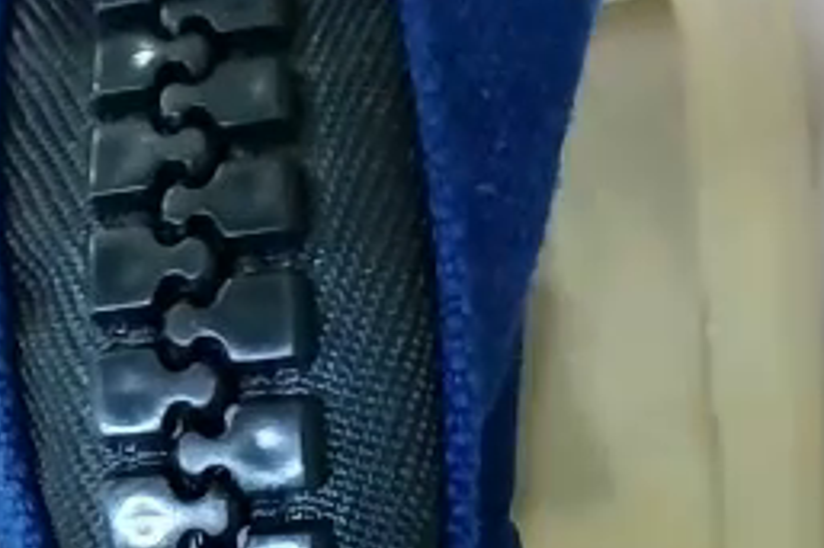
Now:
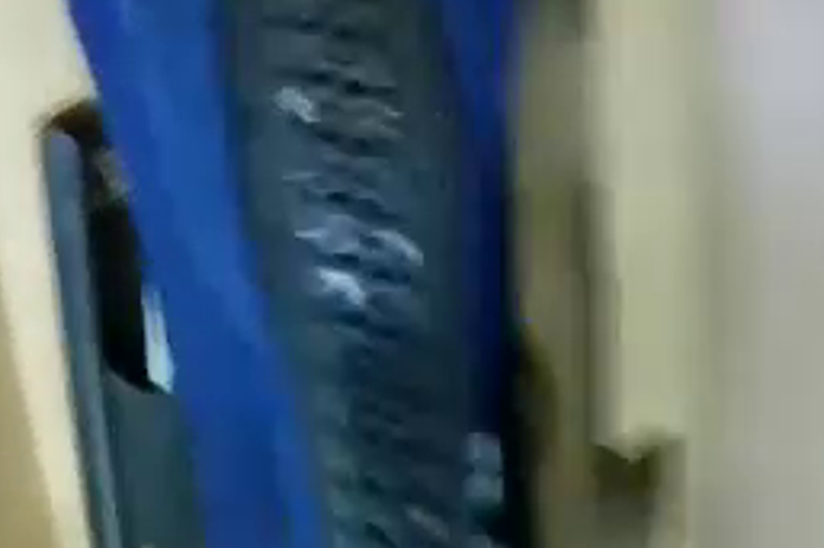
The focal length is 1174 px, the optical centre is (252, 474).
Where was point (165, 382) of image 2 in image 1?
hidden
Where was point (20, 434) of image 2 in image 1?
out of view
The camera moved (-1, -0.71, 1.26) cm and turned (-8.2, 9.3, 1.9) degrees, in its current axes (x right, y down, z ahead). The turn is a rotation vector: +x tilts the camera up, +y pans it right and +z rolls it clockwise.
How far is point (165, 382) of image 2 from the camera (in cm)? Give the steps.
Same point in image 1: hidden, so can't triangulate
Depth ~ 27.7 cm
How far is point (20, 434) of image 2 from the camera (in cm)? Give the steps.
Same point in image 1: out of view, so can't triangulate
Depth ~ 32.9 cm
